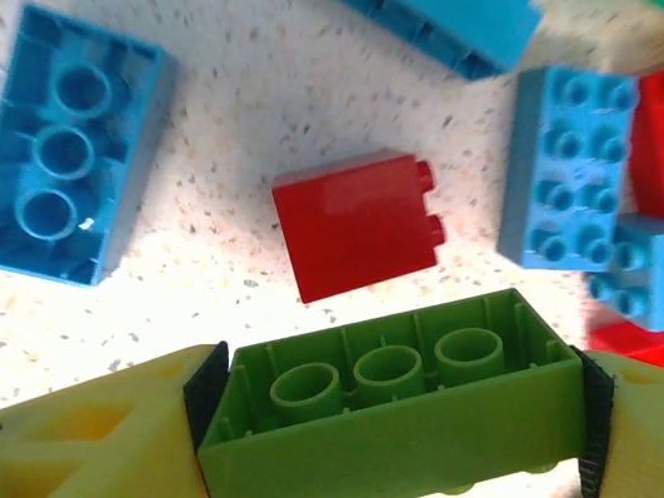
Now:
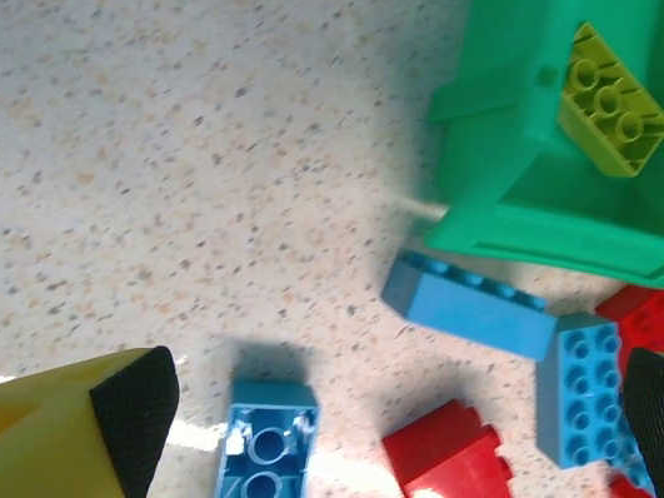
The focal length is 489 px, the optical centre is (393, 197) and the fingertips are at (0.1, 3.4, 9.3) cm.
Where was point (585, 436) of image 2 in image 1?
[564, 224]
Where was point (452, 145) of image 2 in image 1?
out of view
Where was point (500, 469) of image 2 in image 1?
[429, 226]
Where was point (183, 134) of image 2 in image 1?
out of view
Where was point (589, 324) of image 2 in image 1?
[597, 69]
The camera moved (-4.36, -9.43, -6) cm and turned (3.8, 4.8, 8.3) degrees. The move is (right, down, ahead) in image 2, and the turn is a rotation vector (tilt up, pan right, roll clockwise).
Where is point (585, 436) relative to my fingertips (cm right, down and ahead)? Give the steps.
Same point in image 1: (564, 224)
Lens distortion: small
With the camera's turn undone = (564, 224) rotated by (-3.8, -4.8, -8.3) degrees = (524, 234)
Parallax in y = 234 - 436 = -202 px
Pixels from centre = 234 - 197 = 37 px
Depth = (focal length * move down - pixels from centre * move ahead) / parallax = (489 * (-9.43) - 37 * (-6)) / (-202) = (-4611.27 - (-222)) / (-202) = -4389.27 / (-202) = 21.7 cm
Right of the camera = (x - centre x) * depth / focal length = (585 - 393) * 21.7 / 489 = 8.5 cm
Down from the camera = (y - centre y) * depth / focal length = (436 - 197) * 21.7 / 489 = 10.6 cm
From the fingertips = (right, down, depth) - fingertips = (8.5, 10.6, 21.7) - (0.1, 3.4, 9.3) = (8.4, 7.2, 12.4) cm
If I closed now, would that point be between the fingertips? no
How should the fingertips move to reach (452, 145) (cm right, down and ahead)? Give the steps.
Same point in image 1: out of view, so can't triangulate
Estimated depth ~ 19.6 cm
Right of the camera = (x - centre x) * depth / focal length = (452 - 393) * 19.6 / 489 = 2.4 cm
Down from the camera = (y - centre y) * depth / focal length = (145 - 197) * 19.6 / 489 = -2.1 cm
From the fingertips = (right, down, depth) - fingertips = (2.4, -2.1, 19.6) - (0.1, 3.4, 9.3) = (2.3, -5.5, 10.3) cm
If I closed now, would that point be between the fingertips? no
